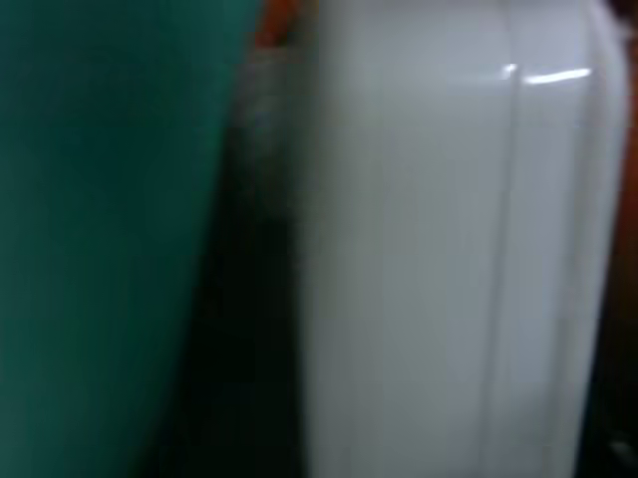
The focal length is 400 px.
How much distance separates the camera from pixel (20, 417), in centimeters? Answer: 12 centimeters.
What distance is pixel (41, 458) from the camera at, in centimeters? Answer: 13 centimeters.
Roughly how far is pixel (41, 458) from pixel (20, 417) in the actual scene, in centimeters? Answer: 2 centimeters.
